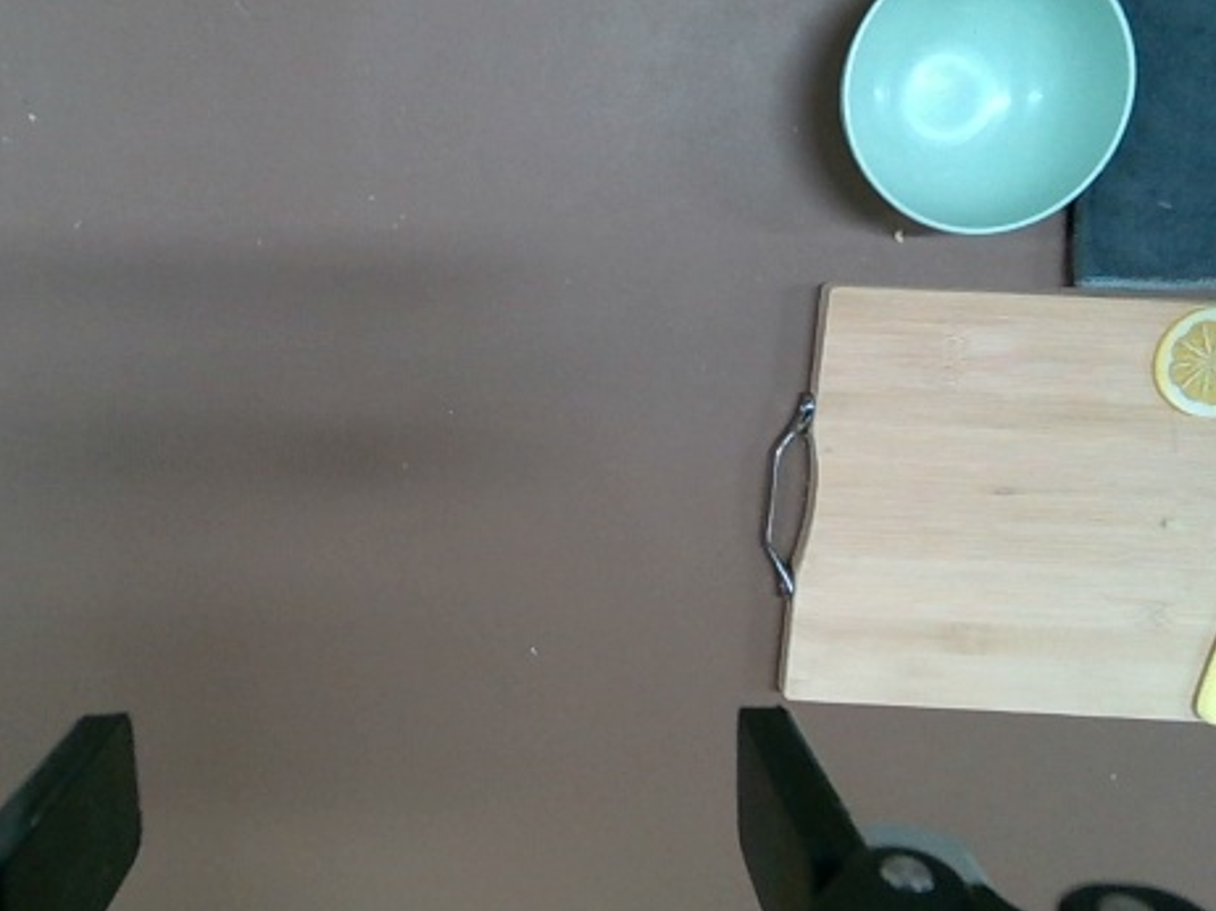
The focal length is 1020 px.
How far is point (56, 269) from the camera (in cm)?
54.7
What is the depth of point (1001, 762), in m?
0.58
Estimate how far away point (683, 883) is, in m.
0.61
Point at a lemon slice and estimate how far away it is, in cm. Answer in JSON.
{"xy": [1214, 362], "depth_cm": 52.8}
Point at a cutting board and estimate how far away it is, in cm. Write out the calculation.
Position in the image: (1025, 533)
Endpoints: (1062, 711), (1085, 296)
Span in the image = sqrt((1085 - 1062)^2 + (711 - 296)^2) = 416 px
Physical span: about 23.7 cm
Distance from the camera = focal length * physical span / span in the image = 1020 * 23.7 / 416 = 58.1 cm
